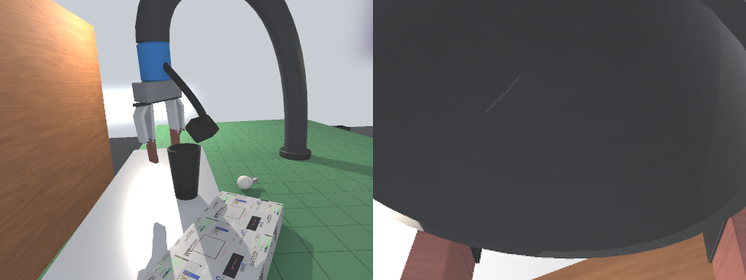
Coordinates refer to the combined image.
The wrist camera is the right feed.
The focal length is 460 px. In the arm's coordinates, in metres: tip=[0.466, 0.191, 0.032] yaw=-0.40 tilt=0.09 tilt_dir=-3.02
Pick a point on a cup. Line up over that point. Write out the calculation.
Cup: pixel (526, 44)
Spot straight below the gripper: (610, 4)
Offset right in the picture ≈ -0.019 m
Offset up in the picture ≈ 0.027 m, after correcting for the viewing angle (in raw pixels, the point is below the landing spot)
Picture right, in the arm's axes = (cos(yaw), sin(yaw)) = (cos(-0.40), sin(-0.40)) = (0.921, -0.389)
Picture up, in the arm's axes = (-sin(yaw), cos(yaw)) = (0.389, 0.921)
Move = offset right · picture right + offset up · picture up = -0.019 · (0.921, -0.389) + 0.027 · (0.389, 0.921) = (-0.007, 0.032) m
New position = tip + move = (0.466, 0.191) + (-0.007, 0.032) = (0.459, 0.223) m
Length of the move = √((-0.007)² + 0.032²) = 0.033 m
Lined up to begin with (within 0.02 m)? 0.033 ≥ 0.02, so no
